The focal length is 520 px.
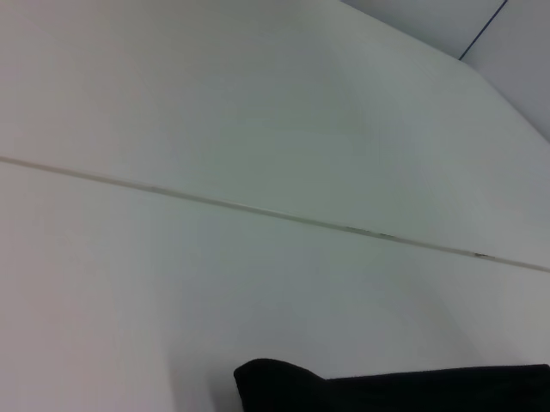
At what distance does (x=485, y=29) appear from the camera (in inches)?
39.94

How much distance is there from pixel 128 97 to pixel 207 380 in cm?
20.1

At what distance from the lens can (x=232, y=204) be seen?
31.0 cm

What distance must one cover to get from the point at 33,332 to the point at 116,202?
87 mm

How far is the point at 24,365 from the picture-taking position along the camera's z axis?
18.2 cm

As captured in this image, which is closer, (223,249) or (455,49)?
(223,249)

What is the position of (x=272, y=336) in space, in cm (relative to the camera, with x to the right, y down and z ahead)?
(0.2, 6.1, 24.9)

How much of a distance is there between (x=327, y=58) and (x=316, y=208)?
12.38 inches

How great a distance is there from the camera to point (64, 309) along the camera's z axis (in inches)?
8.07

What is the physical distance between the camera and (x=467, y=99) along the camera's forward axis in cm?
80.9

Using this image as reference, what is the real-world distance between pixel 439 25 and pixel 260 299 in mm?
885

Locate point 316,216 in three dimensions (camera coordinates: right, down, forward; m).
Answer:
(0.031, 0.005, 0.347)

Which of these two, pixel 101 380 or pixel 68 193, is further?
pixel 68 193

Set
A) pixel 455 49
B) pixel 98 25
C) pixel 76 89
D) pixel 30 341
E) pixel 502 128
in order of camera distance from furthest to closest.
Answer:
pixel 455 49 → pixel 502 128 → pixel 98 25 → pixel 76 89 → pixel 30 341

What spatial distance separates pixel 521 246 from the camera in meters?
0.483

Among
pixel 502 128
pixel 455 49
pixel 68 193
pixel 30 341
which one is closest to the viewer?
pixel 30 341

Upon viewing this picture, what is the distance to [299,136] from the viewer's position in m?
0.423

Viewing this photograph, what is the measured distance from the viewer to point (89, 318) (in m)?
0.208

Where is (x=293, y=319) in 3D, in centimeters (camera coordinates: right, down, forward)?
(1.2, 5.6, 26.4)

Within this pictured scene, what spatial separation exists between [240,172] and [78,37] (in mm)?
148

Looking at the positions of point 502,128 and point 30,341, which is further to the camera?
point 502,128

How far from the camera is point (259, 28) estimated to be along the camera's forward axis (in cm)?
57.1

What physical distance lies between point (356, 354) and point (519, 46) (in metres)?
0.872
